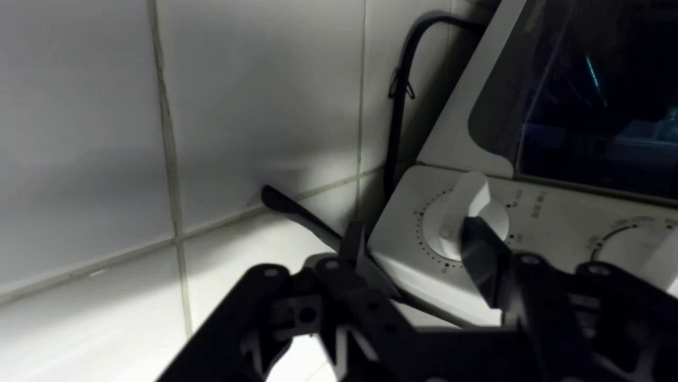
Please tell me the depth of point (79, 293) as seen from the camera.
115 mm.
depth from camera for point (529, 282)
106 mm.
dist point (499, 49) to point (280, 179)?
199 mm.
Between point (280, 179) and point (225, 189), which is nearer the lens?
Point (225, 189).
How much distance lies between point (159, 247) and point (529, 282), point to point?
116 mm.
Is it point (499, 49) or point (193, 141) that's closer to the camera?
Point (193, 141).
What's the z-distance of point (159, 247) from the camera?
132 mm.
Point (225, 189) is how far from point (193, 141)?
23 mm.
